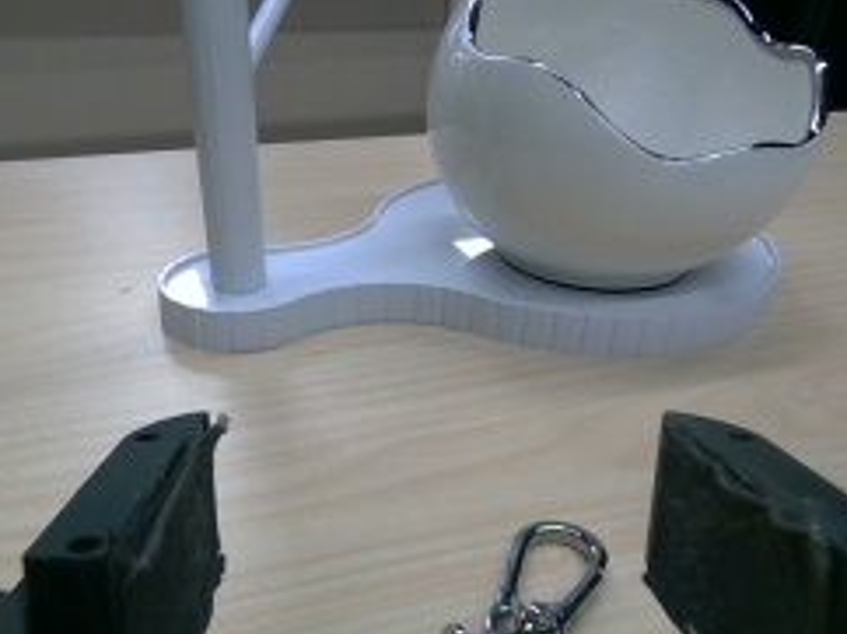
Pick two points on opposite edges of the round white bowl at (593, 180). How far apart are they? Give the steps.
Physical size ≈ 12.1 cm
Edges: (432, 140), (817, 140)
Apparent size = 817 - 432 = 385 px
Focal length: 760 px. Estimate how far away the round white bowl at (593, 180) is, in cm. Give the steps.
Distance from the camera = focal length · physical size / apparent size = 760 · 12.1 / 385 = 23.9 cm
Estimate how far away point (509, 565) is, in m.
0.176
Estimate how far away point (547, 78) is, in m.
0.221
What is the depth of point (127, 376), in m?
0.242
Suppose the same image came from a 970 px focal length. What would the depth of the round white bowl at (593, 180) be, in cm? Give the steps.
Distance from the camera = focal length · physical size / apparent size = 970 · 12.1 / 385 = 30.5 cm
